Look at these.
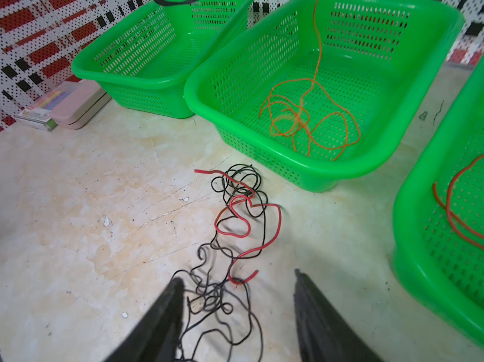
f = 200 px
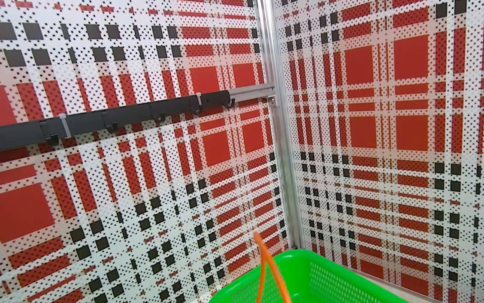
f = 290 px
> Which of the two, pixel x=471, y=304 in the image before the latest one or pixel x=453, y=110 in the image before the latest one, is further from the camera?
pixel x=453, y=110 in the image before the latest one
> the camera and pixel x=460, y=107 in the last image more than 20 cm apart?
yes
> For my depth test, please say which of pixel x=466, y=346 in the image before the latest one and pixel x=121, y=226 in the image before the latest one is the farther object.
pixel x=121, y=226 in the image before the latest one
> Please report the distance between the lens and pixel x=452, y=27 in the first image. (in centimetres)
about 27.5 cm
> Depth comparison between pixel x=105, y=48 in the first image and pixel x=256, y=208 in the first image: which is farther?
pixel x=105, y=48 in the first image
